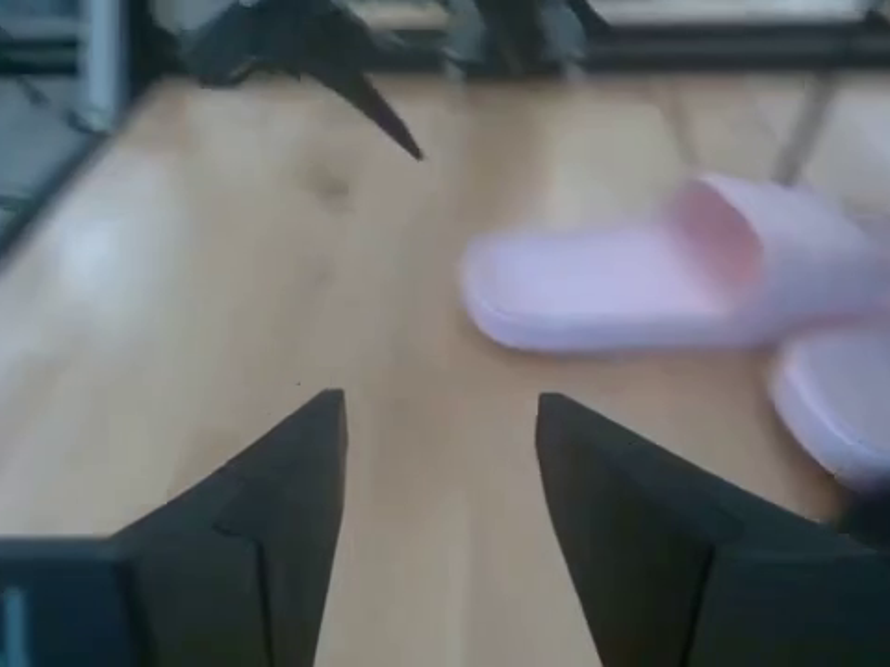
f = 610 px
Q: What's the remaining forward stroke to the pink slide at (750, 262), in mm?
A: I'd say 203 mm.
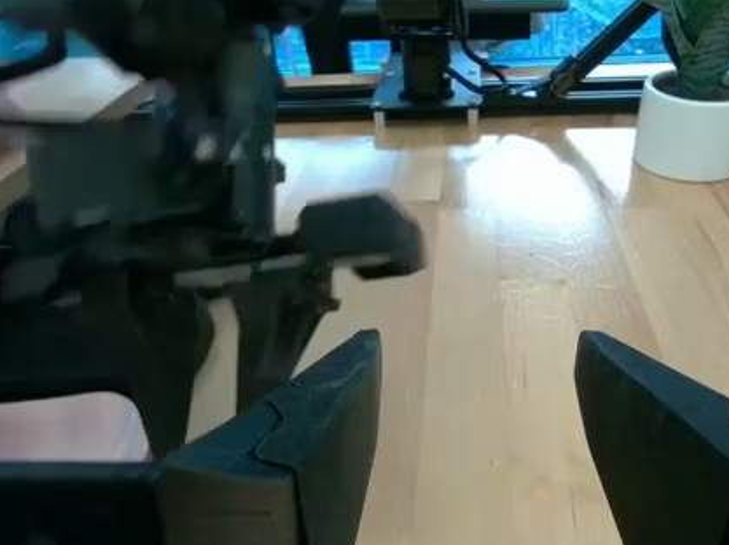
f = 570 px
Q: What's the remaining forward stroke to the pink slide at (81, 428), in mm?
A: I'd say 139 mm.
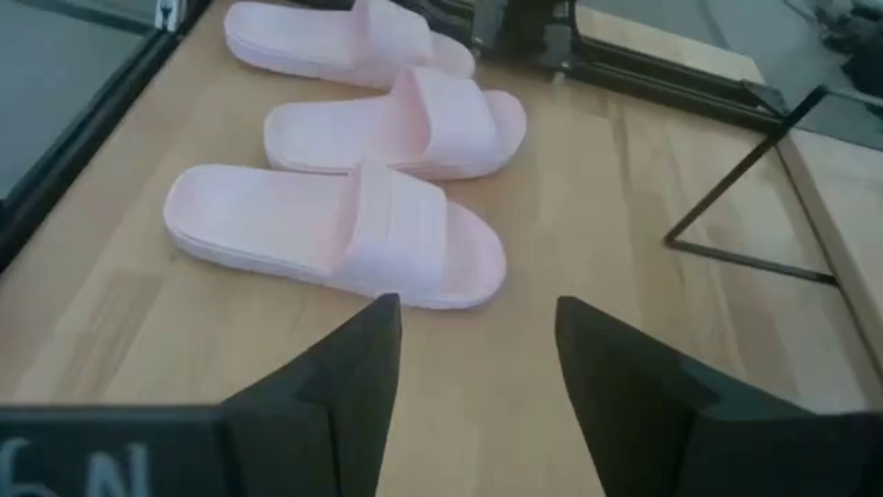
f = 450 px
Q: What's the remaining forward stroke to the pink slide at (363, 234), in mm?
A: I'd say 188 mm.
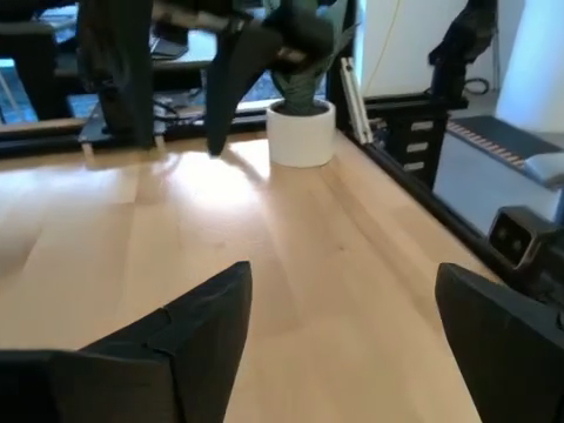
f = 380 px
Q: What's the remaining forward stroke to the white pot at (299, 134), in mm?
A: I'd say 424 mm.
